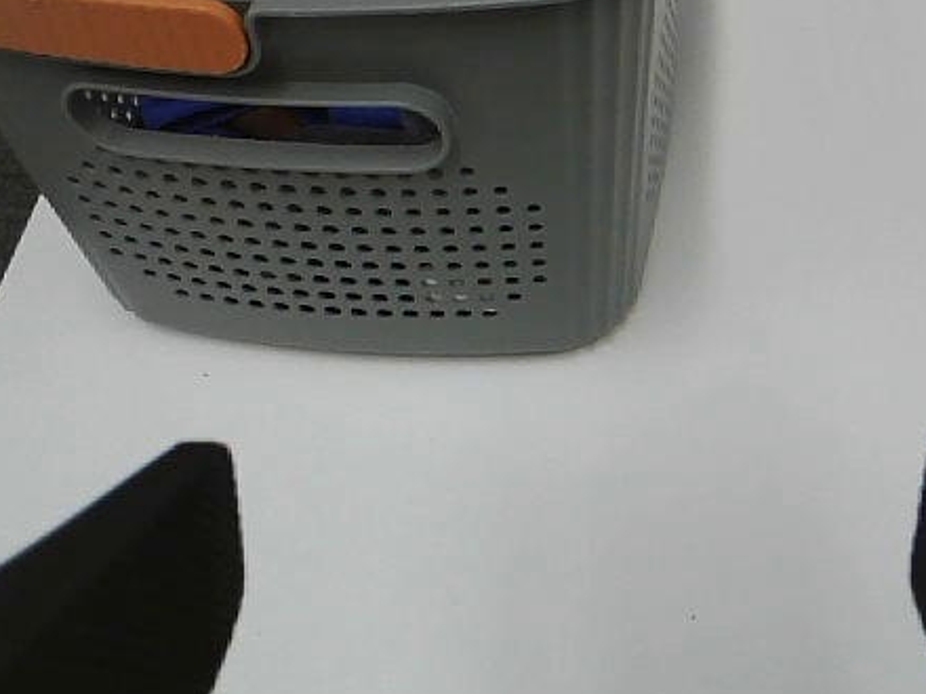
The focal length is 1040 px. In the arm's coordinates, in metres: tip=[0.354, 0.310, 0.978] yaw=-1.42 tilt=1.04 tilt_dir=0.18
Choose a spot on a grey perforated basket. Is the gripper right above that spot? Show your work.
Grey perforated basket: at (371, 234)
Where the gripper would land: below the image
Error right in the image ≈ -0.078 m
Error up in the image ≈ 0.182 m
Image right, in the arm's axes = (cos(yaw), sin(yaw)) = (cos(-1.42), sin(-1.42)) = (0.150, -0.989)
Image up, in the arm's axes = (-sin(yaw), cos(yaw)) = (0.989, 0.150)
Move = error right · image right + error up · image up = -0.078 · (0.150, -0.989) + 0.182 · (0.989, 0.150) = (0.168, 0.104) m
Goal = tip + move = (0.354, 0.310) + (0.168, 0.104) = (0.522, 0.414) m
Distance to move = √(0.168² + 0.104²) = 0.198 m
Lined up (within 0.02 m)? 0.198 ≥ 0.02, so no
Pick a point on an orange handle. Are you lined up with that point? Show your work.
Orange handle: at (74, 11)
Where the gripper would land: below the image
Error right in the image ≈ -0.142 m
Error up in the image ≈ 0.180 m
Image right, in the arm's axes = (cos(yaw), sin(yaw)) = (cos(-1.42), sin(-1.42)) = (0.150, -0.989)
Image up, in the arm's axes = (-sin(yaw), cos(yaw)) = (0.989, 0.150)
Move = error right · image right + error up · image up = -0.142 · (0.150, -0.989) + 0.180 · (0.989, 0.150) = (0.157, 0.167) m
Goal = tip + move = (0.354, 0.310) + (0.157, 0.167) = (0.511, 0.477) m
Distance to move = √(0.157² + 0.167²) = 0.229 m
Lined up (within 0.02 m)? 0.229 ≥ 0.02, so no
